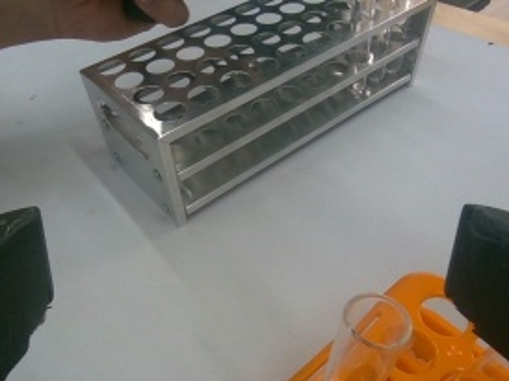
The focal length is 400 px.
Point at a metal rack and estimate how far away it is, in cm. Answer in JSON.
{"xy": [214, 97], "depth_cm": 23.1}
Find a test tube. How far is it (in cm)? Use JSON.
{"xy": [376, 328], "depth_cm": 9.9}
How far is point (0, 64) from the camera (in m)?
0.442
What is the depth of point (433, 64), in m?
0.364
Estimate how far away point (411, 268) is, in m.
0.229
